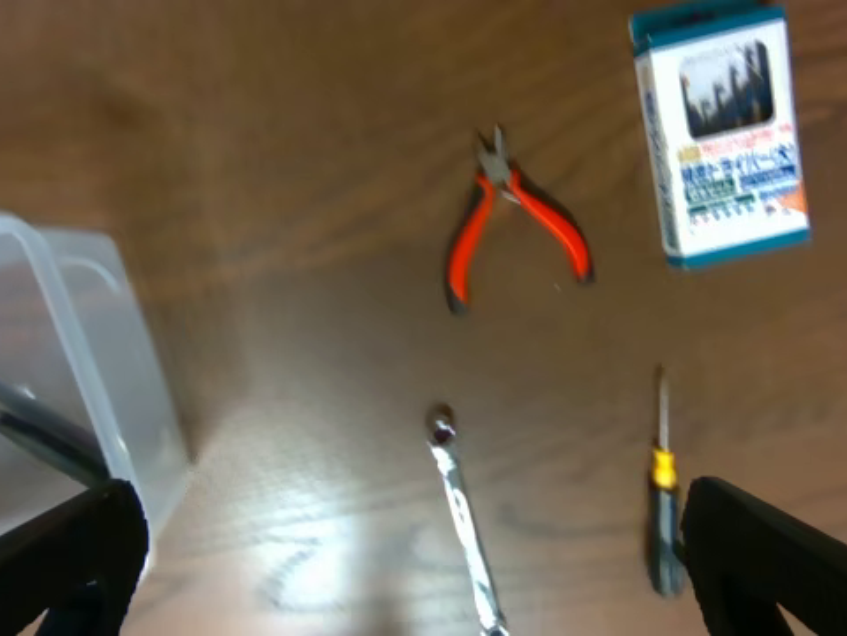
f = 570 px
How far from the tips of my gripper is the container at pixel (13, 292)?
~35.2 centimeters
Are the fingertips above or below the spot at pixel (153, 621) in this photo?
above
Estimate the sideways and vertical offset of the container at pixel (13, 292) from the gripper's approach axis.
left 24.1 centimeters / down 6.1 centimeters
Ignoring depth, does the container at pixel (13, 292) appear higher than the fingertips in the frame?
yes
